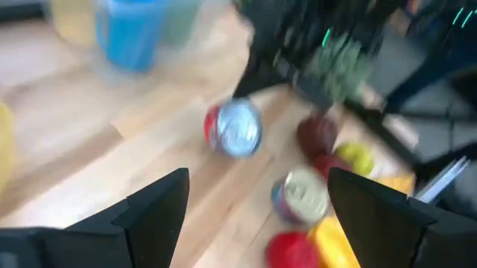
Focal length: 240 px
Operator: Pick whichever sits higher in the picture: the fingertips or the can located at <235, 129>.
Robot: In the picture, the can located at <235, 129> appears higher than the fingertips.
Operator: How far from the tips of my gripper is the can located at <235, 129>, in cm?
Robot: 22.9 cm in a straight line.
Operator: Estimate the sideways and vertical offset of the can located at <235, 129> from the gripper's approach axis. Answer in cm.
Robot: Move 1.8 cm to the left and 5.0 cm down.
